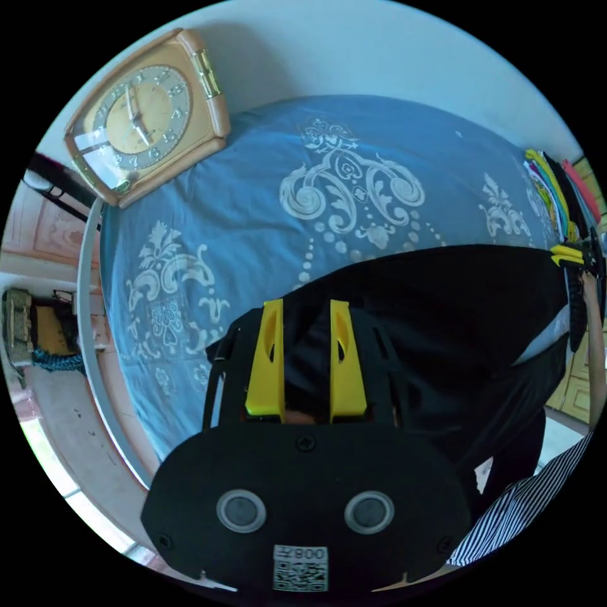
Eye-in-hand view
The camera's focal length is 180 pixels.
**Question:** Need depth of pixel <250, 262> from the camera.
**Answer:** Approx. 32.7 centimetres.

**Question:** Please compute the straight-line distance between pixel <179, 358> and pixel <324, 193>.
**Answer:** Approx. 47.9 centimetres.

**Question:** Give the depth of pixel <253, 277> relative to the camera.
**Answer:** Approx. 32.6 centimetres.

**Question:** how far is it pixel <386, 162> to pixel <396, 257>
**Answer:** Approx. 24.7 centimetres.

**Question:** does pixel <324, 193> exceed 10 centimetres in distance from the camera
Yes or no?
**Answer:** Yes.

**Question:** How much distance separates the camera from pixel <179, 358>?
**Answer:** Approx. 33.7 centimetres.

**Question:** For this image, determine the depth of pixel <386, 162>.
**Answer:** Approx. 30.7 centimetres.

